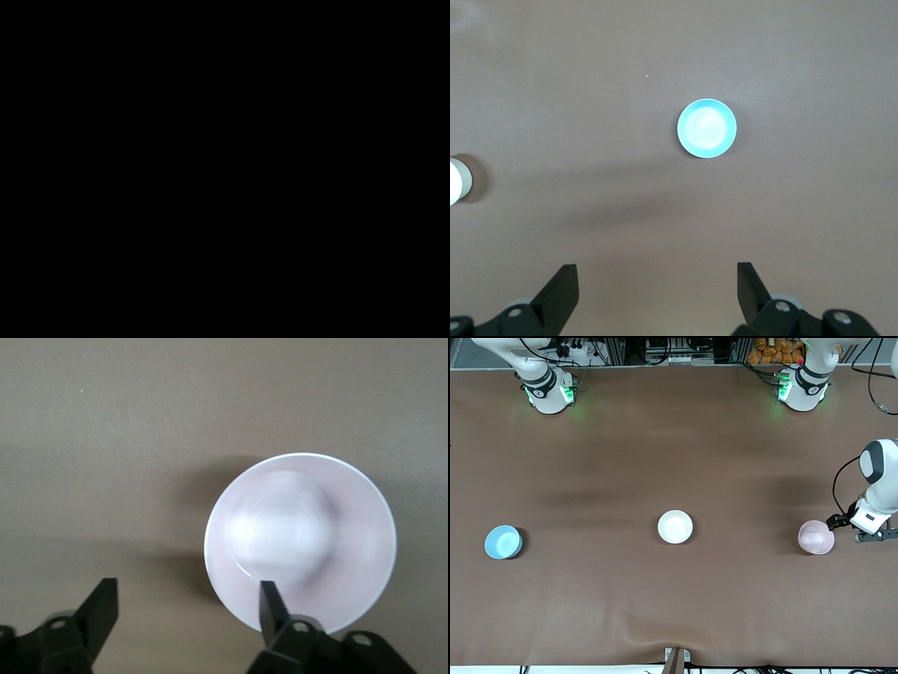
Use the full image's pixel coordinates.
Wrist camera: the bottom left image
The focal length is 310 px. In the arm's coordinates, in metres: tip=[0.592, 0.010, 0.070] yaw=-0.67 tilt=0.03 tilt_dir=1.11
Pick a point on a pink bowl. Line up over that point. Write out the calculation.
Pink bowl: at (300, 543)
Where the gripper would land: (195, 562)
Gap right in the picture ≈ 0.081 m
Gap up in the picture ≈ 0.015 m
Picture right, in the arm's axes = (cos(yaw), sin(yaw)) = (cos(-0.67), sin(-0.67)) = (0.784, -0.621)
Picture up, in the arm's axes = (-sin(yaw), cos(yaw)) = (0.621, 0.784)
Move = gap right · picture right + gap up · picture up = 0.081 · (0.784, -0.621) + 0.015 · (0.621, 0.784) = (0.073, -0.039) m
Goal = tip + move = (0.592, 0.010) + (0.073, -0.039) = (0.665, -0.029) m
Length of the move = √(0.073² + (-0.039)²) = 0.083 m
Lined up already (within 0.02 m)? 0.083 ≥ 0.02, so no
